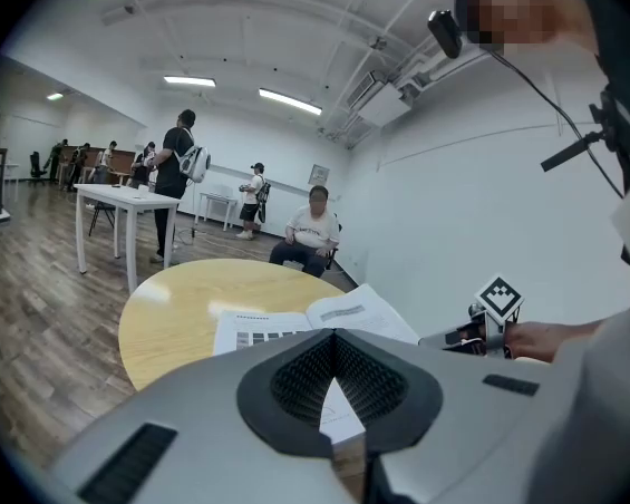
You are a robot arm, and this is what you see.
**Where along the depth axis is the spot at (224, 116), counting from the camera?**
349 cm

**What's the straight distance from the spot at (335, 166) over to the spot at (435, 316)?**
439 cm

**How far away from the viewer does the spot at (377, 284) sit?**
218 cm

